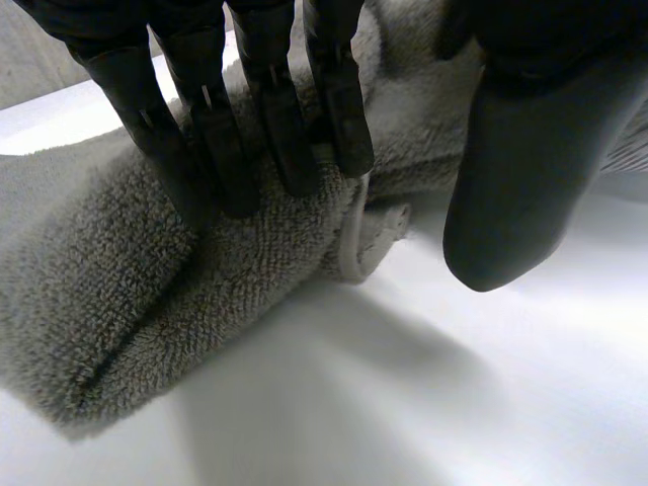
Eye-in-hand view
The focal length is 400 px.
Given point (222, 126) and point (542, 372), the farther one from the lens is point (542, 372).
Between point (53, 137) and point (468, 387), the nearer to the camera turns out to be point (468, 387).
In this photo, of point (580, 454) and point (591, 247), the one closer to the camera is point (580, 454).
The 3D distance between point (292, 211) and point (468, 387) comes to 3 in.
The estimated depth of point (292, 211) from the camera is 5 in.
